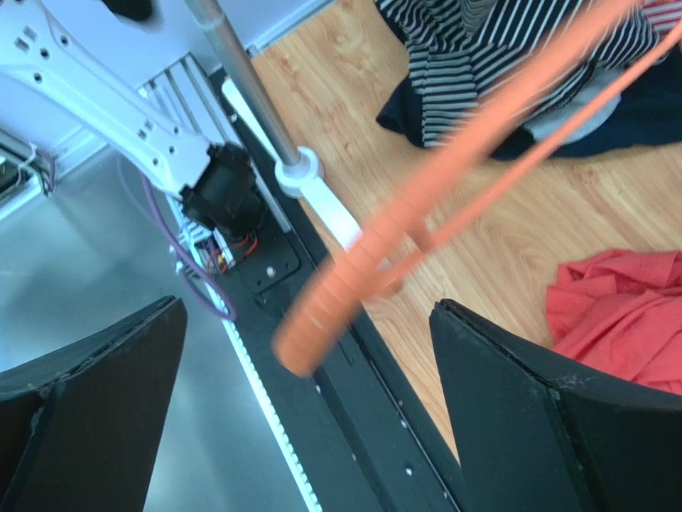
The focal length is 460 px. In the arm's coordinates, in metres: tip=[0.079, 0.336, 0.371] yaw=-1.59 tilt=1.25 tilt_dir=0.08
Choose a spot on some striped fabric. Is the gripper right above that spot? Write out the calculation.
Striped fabric: at (472, 38)
Going straight down, the gripper lands at: (409, 385)
Error right in the picture ≈ 0.095 m
Error up in the picture ≈ 0.302 m
Picture right, in the arm's axes = (cos(yaw), sin(yaw)) = (cos(-1.59), sin(-1.59)) = (-0.019, -1.000)
Picture up, in the arm's axes = (-sin(yaw), cos(yaw)) = (1.000, -0.019)
Move = error right * picture right + error up * picture up = 0.095 * (-0.019, -1.000) + 0.302 * (1.000, -0.019) = (0.300, -0.101) m
Target = tip + move = (0.079, 0.336) + (0.300, -0.101) = (0.379, 0.235) m
Length of the move = sqrt(0.300^2 + (-0.101)^2) = 0.317 m
Lined up (within 0.02 m)? 0.317 >= 0.02, so no
